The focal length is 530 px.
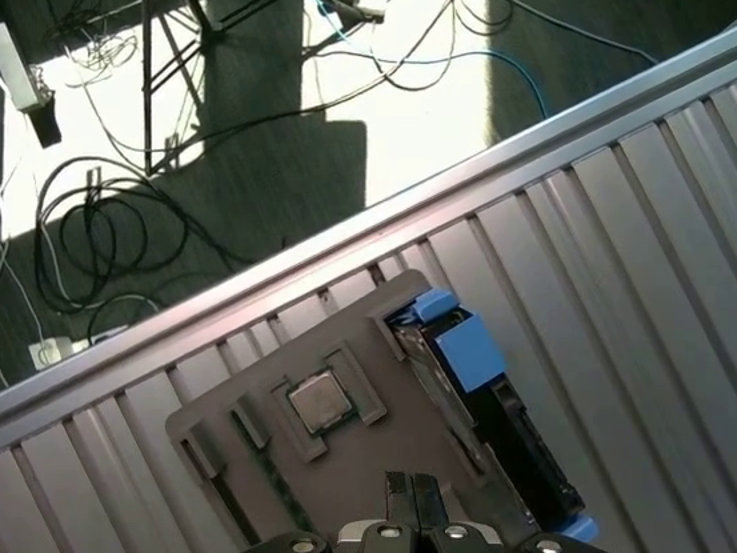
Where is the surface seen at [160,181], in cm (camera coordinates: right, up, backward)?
(-48.0, 21.8, -122.7)

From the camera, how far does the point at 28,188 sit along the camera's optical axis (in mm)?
1226

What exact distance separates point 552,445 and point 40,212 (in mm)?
1263

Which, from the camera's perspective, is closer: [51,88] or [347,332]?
[347,332]

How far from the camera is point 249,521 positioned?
353mm

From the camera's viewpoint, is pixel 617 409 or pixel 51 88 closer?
pixel 617 409

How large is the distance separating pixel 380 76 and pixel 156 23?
1.759 feet

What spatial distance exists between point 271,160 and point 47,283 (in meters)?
0.589

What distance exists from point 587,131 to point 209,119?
3.392 feet

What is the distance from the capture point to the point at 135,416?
0.367 m

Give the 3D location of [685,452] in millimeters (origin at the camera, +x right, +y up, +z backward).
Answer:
(230, -127, -371)

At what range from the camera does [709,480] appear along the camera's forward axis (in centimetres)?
37.0

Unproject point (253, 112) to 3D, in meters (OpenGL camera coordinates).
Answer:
(-0.267, 0.381, -1.240)

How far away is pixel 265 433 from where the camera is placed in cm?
35.1

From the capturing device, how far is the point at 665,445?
1.216 ft

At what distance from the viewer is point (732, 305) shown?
37.9 cm

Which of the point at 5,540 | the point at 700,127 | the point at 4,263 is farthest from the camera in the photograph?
the point at 4,263

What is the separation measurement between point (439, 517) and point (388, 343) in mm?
206

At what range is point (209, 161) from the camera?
48.49 inches

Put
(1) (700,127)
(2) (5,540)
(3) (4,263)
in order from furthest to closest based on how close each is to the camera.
(3) (4,263), (1) (700,127), (2) (5,540)

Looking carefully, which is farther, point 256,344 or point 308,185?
point 308,185

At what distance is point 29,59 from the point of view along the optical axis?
4.060ft

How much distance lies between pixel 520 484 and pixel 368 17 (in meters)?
1.252
